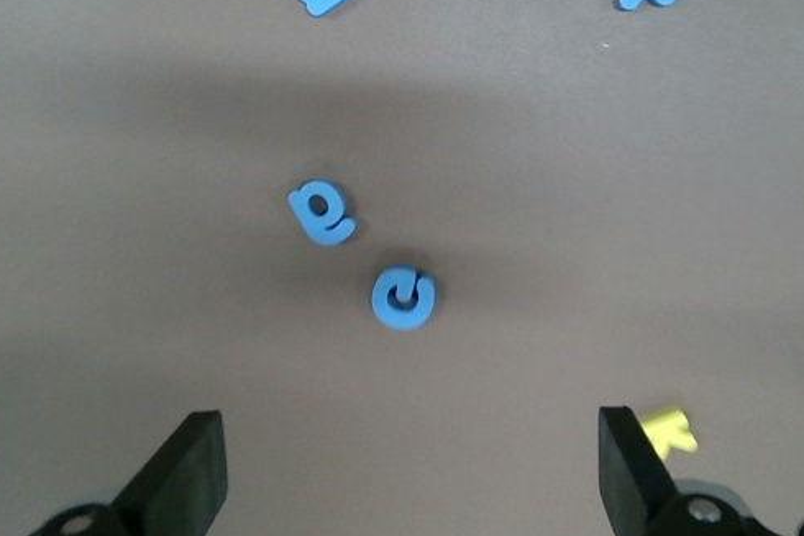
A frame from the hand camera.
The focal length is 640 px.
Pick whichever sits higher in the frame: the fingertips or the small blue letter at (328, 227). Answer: The small blue letter at (328, 227).
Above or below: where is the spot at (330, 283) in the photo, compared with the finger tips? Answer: Above.
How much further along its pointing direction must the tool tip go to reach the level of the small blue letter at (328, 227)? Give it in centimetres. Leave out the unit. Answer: 16
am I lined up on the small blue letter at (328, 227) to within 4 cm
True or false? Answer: False.
